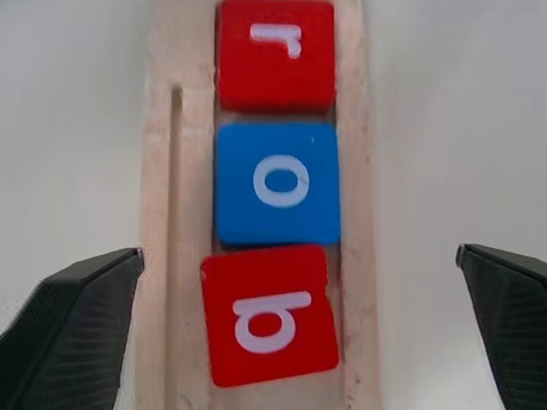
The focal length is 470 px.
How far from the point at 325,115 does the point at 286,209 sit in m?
0.034

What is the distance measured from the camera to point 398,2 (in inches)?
5.59

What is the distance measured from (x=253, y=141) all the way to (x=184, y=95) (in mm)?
28

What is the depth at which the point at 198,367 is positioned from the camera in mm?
117

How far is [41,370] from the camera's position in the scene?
2.35 inches

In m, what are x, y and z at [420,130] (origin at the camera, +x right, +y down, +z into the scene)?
(0.042, -0.021, 0.135)

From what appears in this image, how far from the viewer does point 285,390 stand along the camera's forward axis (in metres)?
0.118

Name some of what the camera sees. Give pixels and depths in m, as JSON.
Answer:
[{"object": "wooden tray", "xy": [365, 331], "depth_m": 0.122}]

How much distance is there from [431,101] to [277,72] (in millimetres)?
46

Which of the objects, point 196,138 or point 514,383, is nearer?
point 514,383

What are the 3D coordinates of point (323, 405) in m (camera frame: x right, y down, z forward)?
(0.013, 0.052, 0.118)

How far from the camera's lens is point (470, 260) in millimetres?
98

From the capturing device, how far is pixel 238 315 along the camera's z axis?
107mm

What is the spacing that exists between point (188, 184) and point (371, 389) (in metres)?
0.072

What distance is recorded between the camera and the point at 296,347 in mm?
106

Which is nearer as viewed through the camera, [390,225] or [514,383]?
[514,383]

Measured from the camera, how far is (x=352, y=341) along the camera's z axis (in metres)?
0.121
